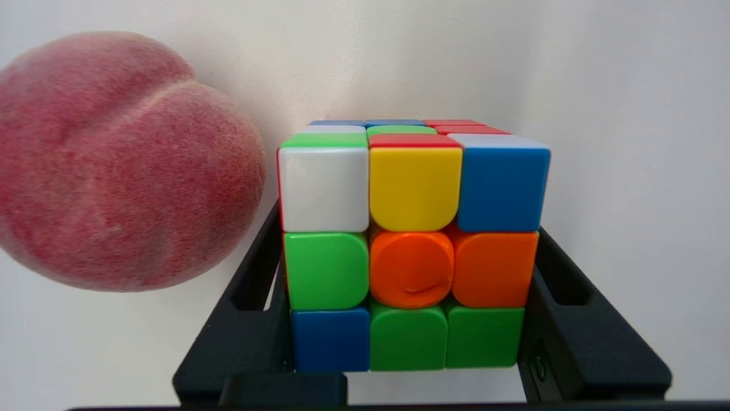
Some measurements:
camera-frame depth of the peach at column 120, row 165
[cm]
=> 8.1
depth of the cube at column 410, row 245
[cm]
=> 8.4
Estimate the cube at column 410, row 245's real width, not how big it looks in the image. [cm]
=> 2.0
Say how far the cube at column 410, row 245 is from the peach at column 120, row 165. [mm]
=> 67
